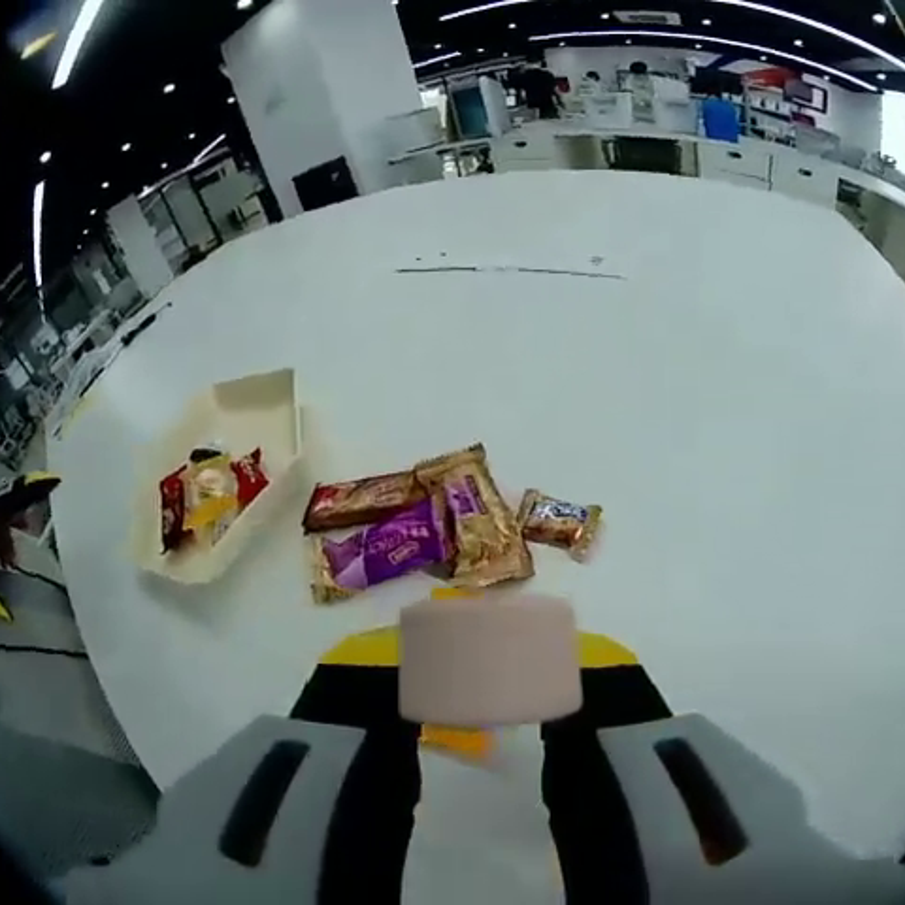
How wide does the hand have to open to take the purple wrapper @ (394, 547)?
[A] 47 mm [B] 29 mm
B
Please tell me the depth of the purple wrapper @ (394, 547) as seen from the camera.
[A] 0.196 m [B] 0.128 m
A
